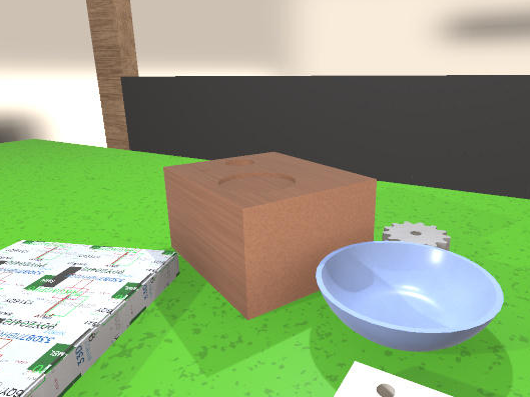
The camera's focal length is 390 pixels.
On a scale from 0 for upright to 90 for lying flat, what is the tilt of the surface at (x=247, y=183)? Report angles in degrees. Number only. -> 90
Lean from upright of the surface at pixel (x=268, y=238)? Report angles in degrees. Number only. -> 0
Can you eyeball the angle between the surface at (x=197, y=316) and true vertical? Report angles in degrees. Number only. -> 90
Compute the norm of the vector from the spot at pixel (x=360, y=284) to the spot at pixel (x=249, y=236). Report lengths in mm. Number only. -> 79
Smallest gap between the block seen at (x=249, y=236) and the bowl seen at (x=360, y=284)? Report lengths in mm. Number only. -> 5
